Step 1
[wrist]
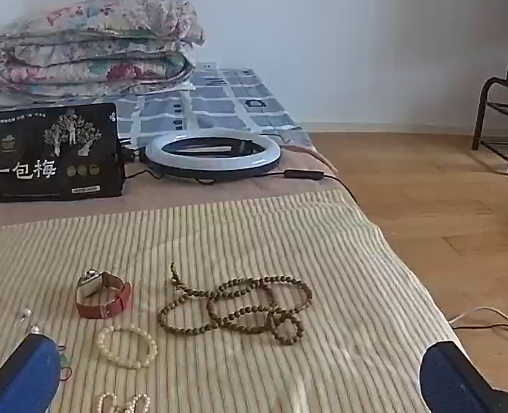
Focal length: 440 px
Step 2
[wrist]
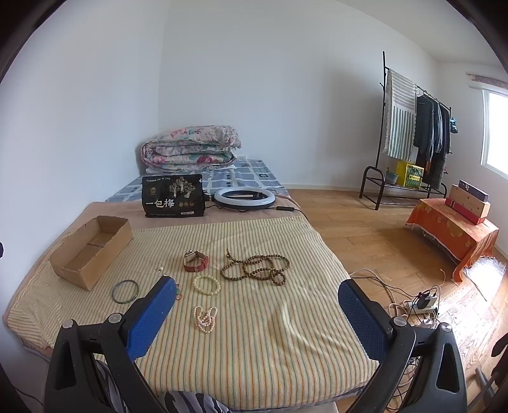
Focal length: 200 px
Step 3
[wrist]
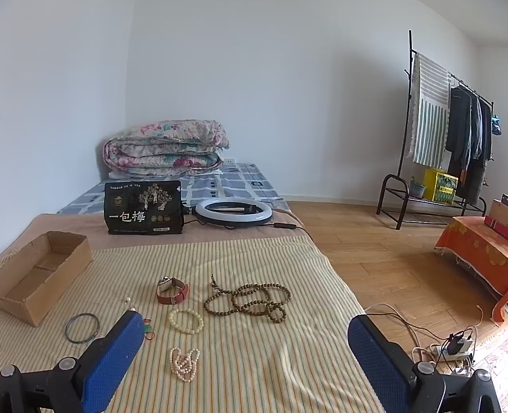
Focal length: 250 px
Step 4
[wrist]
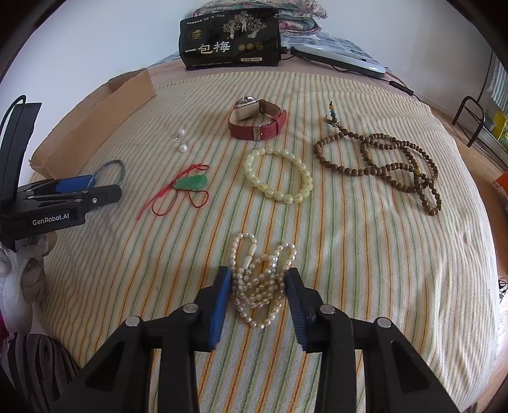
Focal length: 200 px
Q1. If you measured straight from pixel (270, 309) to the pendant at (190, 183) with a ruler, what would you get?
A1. Just about 11.9 cm.

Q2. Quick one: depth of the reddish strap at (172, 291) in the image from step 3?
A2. About 43.5 cm.

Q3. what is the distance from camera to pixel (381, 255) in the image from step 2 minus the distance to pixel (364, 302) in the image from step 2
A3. 95.1 cm.

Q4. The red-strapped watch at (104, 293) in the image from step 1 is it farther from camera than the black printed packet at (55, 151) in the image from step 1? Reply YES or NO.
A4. NO.

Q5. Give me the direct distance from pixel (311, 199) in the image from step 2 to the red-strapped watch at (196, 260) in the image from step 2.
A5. About 154.4 cm.

